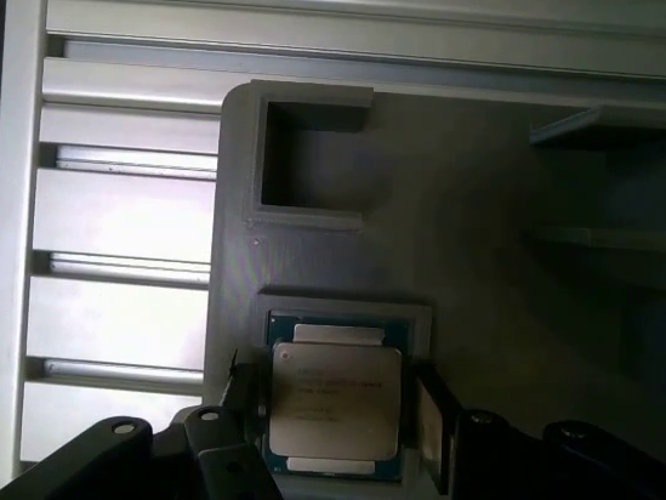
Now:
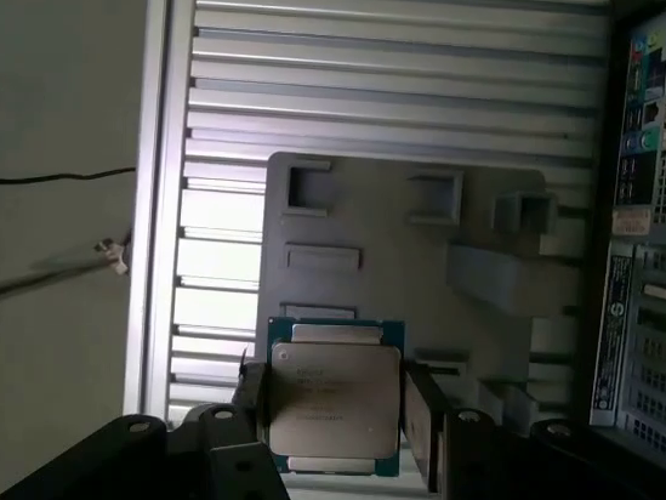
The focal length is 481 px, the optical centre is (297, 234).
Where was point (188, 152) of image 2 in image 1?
[50, 89]
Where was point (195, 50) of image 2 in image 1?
out of view
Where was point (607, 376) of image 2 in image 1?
out of view
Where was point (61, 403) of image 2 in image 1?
hidden
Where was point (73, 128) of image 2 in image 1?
hidden
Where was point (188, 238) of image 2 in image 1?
[55, 273]
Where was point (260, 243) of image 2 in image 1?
[207, 283]
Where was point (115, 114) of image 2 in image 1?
hidden
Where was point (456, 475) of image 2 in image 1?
on the gripper
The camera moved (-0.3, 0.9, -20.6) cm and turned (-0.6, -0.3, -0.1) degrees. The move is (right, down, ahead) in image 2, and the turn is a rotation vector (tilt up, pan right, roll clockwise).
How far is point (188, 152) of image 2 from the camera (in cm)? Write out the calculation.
In image 1: (50, 89)
Lens distortion: small
With the camera's turn undone = (50, 89) rotated by (0.6, 0.3, 0.1) degrees = (53, 83)
Parallax in x = 53 − 188 = -135 px
Pixels from centre = 53 − 297 = -244 px
Depth = (focal length × move right − pixels from centre × move ahead) ÷ parallax = (481 × (-0.3) − (-244) × (-20.6)) ÷ (-135) = (-144.3 − 5026.4) ÷ (-135) = -5170.7 ÷ (-135) = 38.3 cm
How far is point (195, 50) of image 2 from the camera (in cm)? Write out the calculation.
In image 1: out of view, so can't triangulate
Depth by eye ≈ 37.8 cm
